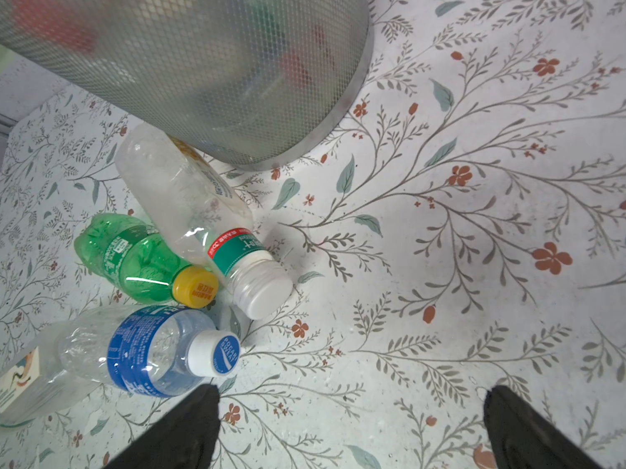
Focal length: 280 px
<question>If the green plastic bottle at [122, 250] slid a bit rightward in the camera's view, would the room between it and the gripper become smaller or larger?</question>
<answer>smaller</answer>
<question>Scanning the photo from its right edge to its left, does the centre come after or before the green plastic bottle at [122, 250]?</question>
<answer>before</answer>
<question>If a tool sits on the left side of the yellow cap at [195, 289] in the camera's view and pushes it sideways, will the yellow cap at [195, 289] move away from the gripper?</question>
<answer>no</answer>
